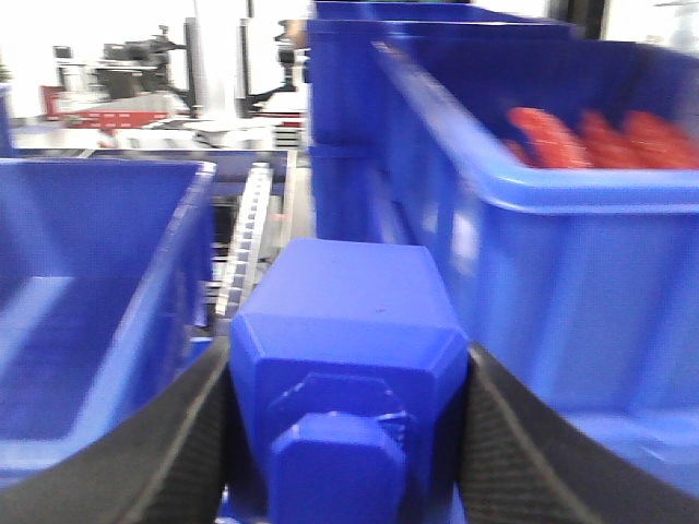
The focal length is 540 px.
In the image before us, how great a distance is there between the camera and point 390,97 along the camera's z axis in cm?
64.0

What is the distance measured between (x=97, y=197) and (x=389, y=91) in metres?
0.404

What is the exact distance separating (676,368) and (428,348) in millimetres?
299

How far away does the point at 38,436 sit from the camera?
1.641 feet

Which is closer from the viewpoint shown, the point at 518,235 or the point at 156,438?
the point at 156,438

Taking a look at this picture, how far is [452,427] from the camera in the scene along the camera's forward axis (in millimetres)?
100

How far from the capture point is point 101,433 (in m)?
0.308

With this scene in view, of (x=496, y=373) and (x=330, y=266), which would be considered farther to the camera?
(x=330, y=266)

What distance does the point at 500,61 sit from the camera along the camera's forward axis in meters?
0.697

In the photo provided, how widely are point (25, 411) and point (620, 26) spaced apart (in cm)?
110.0

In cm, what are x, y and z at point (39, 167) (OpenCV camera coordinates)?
(-39.4, -9.8, 69.2)

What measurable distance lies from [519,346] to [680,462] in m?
0.132

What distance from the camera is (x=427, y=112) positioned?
369 mm

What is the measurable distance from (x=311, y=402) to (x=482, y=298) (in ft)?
0.808

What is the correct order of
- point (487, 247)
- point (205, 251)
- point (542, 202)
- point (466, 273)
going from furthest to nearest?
point (205, 251) > point (466, 273) > point (487, 247) > point (542, 202)

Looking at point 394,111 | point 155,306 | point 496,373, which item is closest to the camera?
point 496,373

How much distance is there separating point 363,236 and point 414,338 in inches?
28.73

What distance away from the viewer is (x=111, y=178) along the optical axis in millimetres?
707

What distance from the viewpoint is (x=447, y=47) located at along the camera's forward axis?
0.684 m

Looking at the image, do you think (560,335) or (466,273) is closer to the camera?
(560,335)

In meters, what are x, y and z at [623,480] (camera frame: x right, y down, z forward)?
(0.033, 0.028, 0.065)

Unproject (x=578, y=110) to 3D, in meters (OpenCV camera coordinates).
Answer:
(0.306, -0.179, 0.726)

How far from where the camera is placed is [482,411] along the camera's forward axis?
0.092m
